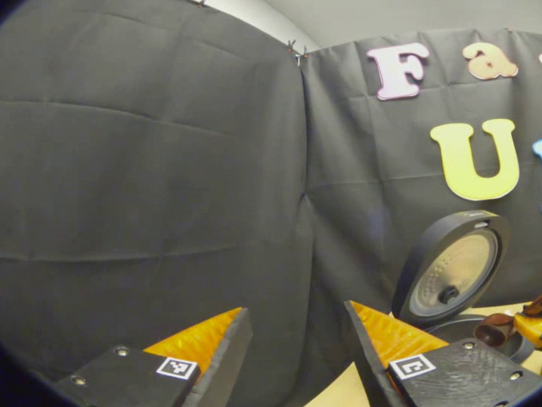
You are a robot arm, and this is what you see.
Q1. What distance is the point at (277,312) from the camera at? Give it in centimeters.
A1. From the viewpoint of this photo, the point at (277,312) is 84.1 centimeters away.

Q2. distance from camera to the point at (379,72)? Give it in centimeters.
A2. Measured from the camera, the point at (379,72) is 89.4 centimeters away.

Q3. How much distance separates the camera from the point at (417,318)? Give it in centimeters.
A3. The point at (417,318) lies at roughly 37.3 centimeters from the camera.

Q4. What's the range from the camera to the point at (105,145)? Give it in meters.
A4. The distance between the lens and the point at (105,145) is 0.482 meters.

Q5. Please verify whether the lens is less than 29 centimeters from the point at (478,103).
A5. No

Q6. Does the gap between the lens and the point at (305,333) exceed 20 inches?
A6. Yes

